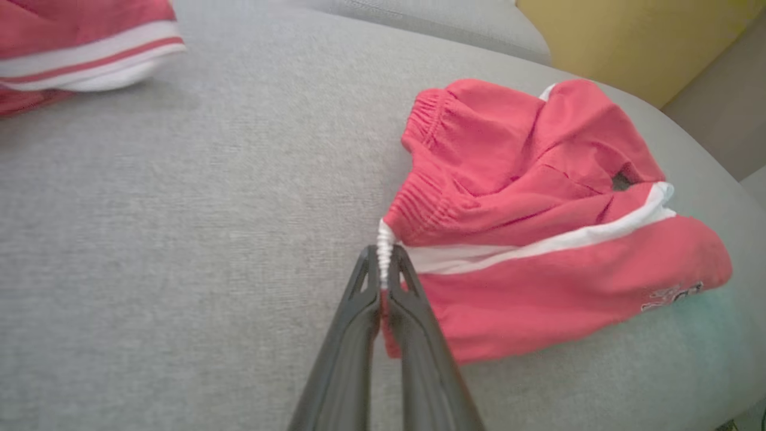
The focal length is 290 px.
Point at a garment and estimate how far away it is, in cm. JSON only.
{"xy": [549, 253], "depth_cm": 14.9}
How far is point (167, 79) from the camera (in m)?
0.19
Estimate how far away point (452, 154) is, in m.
0.18
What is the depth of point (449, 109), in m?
0.18
